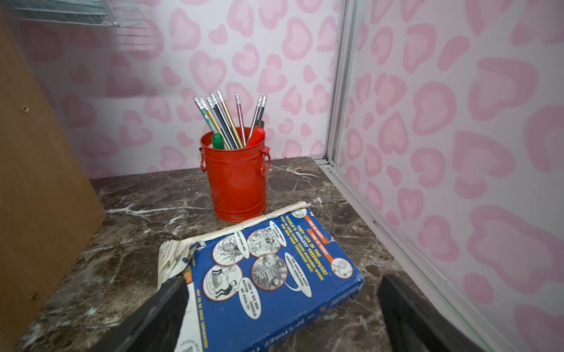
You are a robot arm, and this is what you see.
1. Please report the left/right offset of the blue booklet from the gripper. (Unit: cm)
left 1.8 cm
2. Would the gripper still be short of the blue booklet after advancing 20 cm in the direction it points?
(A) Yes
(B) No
B
